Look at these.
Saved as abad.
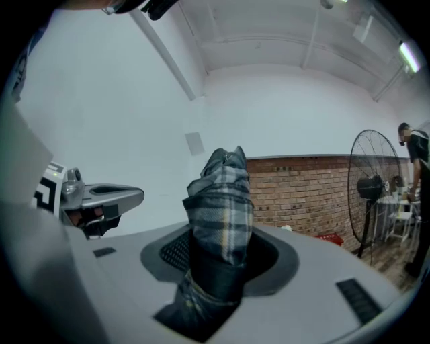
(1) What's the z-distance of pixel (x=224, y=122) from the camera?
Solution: 42.7 in
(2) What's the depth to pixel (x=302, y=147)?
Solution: 33.2 in
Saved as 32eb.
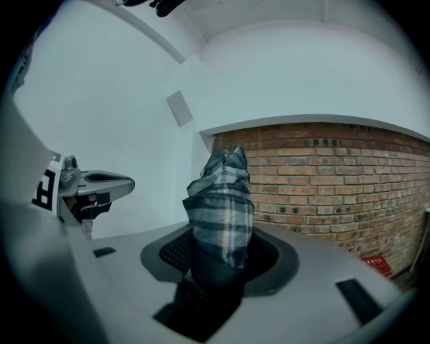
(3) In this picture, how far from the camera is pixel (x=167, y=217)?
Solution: 24.4 in
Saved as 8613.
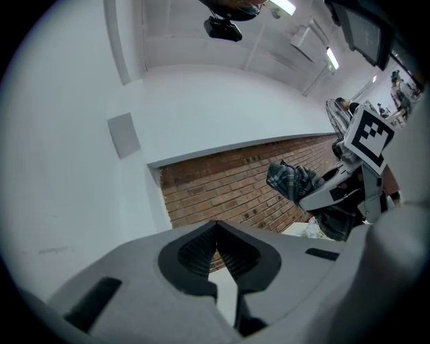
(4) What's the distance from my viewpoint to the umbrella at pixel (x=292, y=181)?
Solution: 6.3 in
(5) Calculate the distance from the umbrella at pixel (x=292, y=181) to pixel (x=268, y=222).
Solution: 29.1 in
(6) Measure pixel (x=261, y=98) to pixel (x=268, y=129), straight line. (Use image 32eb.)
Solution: 8.2 in
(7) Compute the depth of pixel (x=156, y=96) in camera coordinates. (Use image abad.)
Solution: 22.0 in
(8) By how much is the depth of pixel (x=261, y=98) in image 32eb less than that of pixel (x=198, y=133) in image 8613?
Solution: 7.2 in
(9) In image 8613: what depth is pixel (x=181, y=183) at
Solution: 27.3 in
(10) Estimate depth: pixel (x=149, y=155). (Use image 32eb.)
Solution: 21.2 in
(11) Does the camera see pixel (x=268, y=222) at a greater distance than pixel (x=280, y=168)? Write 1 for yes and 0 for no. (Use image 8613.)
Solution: 1
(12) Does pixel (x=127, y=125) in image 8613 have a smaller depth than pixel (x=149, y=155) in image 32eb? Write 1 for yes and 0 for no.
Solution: 1
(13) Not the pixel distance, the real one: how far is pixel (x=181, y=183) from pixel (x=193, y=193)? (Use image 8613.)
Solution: 4.3 in
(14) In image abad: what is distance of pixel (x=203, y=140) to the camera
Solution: 39.3 in
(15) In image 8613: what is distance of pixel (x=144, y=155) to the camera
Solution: 21.0 in
